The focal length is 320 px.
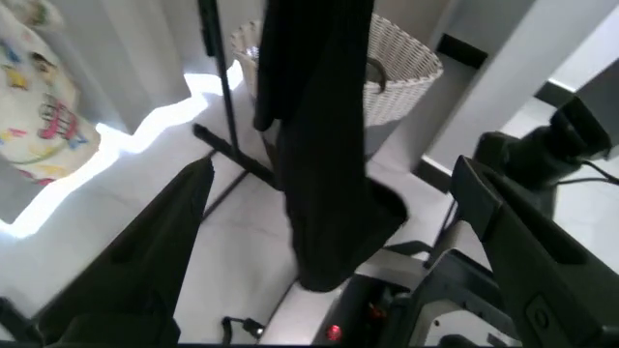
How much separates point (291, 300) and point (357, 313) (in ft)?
0.450

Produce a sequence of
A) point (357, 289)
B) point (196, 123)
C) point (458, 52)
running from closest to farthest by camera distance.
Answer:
point (357, 289) → point (196, 123) → point (458, 52)

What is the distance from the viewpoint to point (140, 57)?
0.967 meters

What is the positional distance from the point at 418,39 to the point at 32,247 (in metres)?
1.569

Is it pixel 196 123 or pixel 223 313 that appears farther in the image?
pixel 196 123

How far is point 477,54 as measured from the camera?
4.868 feet

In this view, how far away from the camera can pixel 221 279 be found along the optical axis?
880 millimetres

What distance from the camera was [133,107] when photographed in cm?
104.1

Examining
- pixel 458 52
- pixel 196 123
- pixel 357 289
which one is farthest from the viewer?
pixel 458 52

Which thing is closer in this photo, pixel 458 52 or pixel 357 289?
pixel 357 289

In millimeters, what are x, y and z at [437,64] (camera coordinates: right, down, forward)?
(334, -286, 791)

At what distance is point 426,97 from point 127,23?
1152 mm

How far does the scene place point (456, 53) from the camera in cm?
153.0

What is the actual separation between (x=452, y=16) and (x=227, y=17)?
0.991 m

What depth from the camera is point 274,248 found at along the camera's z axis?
3.105 feet

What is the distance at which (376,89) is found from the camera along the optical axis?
2.321ft

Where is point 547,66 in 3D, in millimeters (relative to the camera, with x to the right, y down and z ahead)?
(538, -247, 688)

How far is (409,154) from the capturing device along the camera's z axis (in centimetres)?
120.0

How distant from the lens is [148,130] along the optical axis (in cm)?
109.1

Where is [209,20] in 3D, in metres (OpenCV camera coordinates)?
(-0.199, -0.323, 0.644)

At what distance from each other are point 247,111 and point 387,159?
22.09 inches

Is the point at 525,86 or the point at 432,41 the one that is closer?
the point at 525,86

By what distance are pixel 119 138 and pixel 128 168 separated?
0.401ft
